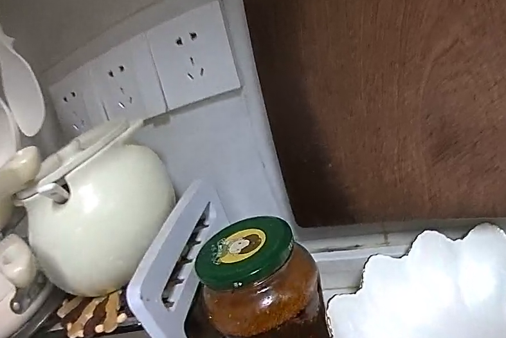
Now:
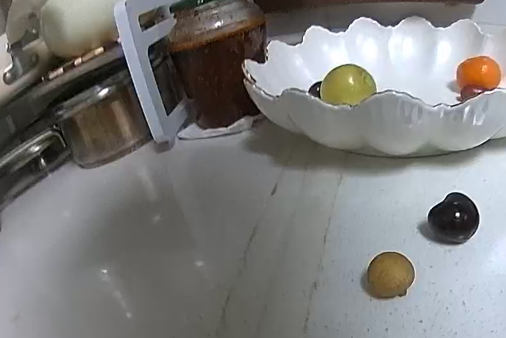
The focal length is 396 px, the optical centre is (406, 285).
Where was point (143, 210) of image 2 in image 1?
out of view
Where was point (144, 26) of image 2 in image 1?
[170, 296]
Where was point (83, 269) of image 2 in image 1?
out of view
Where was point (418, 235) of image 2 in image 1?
out of view
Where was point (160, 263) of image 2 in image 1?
out of view
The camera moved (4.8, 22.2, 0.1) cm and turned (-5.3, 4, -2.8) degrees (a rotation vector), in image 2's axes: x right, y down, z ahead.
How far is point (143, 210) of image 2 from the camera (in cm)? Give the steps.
Same point in image 1: out of view, so can't triangulate
Depth by eye: about 26.8 cm
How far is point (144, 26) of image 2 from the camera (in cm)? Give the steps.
Same point in image 1: (170, 296)
Lens distortion: too large to triangulate
Depth by eye: about 25.1 cm
